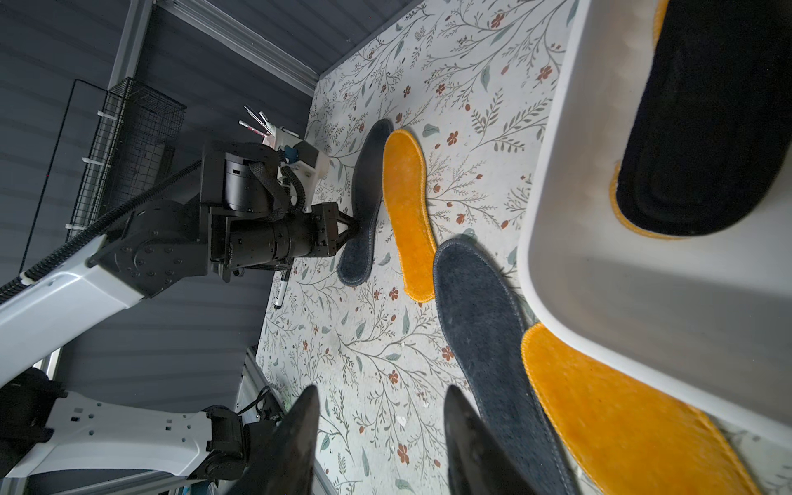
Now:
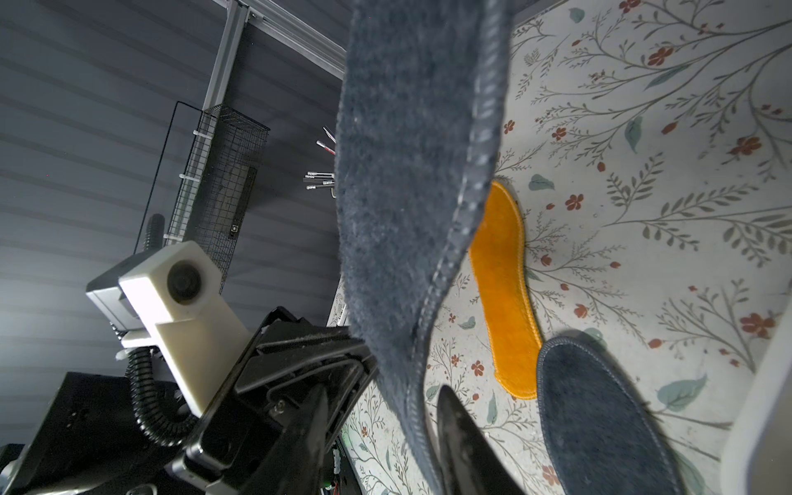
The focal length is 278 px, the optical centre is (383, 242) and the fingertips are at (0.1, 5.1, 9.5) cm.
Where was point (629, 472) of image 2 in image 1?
[492, 320]
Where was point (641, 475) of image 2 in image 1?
[499, 319]
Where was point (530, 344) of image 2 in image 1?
[429, 256]
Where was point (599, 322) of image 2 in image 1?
[472, 222]
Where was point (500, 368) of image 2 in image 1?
[408, 282]
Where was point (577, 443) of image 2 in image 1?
[460, 316]
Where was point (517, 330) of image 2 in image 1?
[420, 247]
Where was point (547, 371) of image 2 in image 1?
[439, 271]
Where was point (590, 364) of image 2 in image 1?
[466, 253]
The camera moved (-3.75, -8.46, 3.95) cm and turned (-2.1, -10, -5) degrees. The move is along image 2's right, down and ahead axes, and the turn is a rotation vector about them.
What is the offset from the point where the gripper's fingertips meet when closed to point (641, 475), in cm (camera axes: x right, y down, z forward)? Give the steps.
Match in image 1: (499, 319)
Lens distortion: small
With the camera's turn undone = (499, 319) rotated by (2.1, 10, 5) degrees = (552, 328)
Shift in y = 328 - 475 = -147 px
Pixels from centre = 328 - 242 = 86 px
Depth = (focal length * move down - pixels from centre * move ahead) / shift = (278 * (-8.46) - 86 * 3.95) / (-147) = (-2351.88 - 339.7) / (-147) = -2691.58 / (-147) = 18.3 cm
Right of the camera ~ 17.1 cm
Down from the camera ~ 14.3 cm
From the fingertips = (right, down, depth) - fingertips = (17.1, 14.3, 18.3) - (0.1, 5.1, 9.5) = (17.0, 9.2, 8.8) cm
Between the fingers? no
